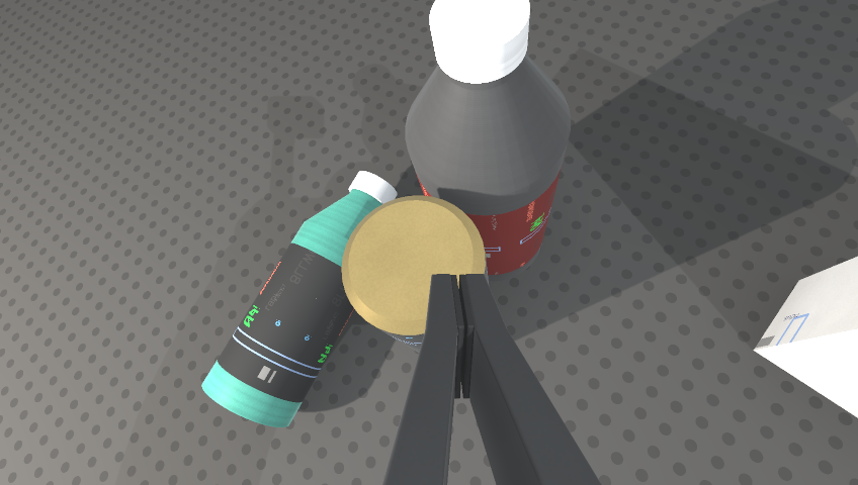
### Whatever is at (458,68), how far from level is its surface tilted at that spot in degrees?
90

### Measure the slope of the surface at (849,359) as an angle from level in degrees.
90

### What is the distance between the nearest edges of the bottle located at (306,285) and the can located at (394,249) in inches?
1.1

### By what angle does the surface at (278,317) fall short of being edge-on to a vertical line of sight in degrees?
82

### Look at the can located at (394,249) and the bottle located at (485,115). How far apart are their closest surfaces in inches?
0.3

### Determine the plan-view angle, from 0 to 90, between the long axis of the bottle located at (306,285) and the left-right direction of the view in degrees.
62

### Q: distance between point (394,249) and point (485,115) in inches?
2.2

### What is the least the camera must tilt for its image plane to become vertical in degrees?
67

